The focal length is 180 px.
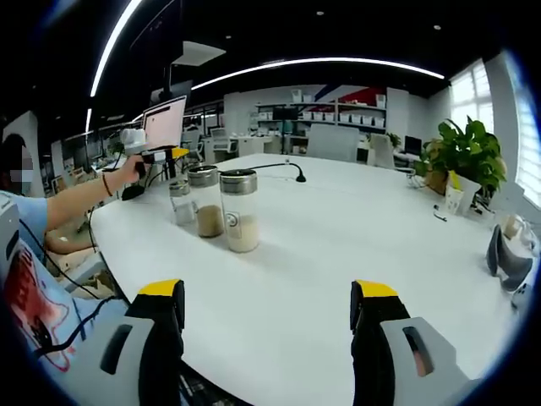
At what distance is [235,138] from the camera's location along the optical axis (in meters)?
3.667

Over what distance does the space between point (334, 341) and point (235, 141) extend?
396.6cm

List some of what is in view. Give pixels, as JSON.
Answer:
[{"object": "potted plant", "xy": [461, 164]}]

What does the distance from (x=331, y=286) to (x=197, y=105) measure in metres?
6.912

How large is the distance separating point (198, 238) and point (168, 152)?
28.0cm

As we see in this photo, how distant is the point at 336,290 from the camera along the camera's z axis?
0.200m

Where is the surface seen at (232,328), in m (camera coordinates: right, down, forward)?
(-0.039, 0.137, 0.154)

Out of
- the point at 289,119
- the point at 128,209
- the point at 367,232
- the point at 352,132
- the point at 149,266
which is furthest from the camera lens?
the point at 289,119

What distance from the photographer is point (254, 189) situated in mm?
253

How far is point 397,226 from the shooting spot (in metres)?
0.335

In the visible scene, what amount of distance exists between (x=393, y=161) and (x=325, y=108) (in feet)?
12.339

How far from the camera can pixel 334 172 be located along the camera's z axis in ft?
2.582

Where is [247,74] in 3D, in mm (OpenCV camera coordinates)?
(-701, -4218, 4763)

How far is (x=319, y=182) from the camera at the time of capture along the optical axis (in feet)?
2.095

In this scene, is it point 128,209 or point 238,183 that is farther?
point 128,209

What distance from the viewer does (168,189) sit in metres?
0.579

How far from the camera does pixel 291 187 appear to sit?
0.585m

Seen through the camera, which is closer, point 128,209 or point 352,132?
point 128,209
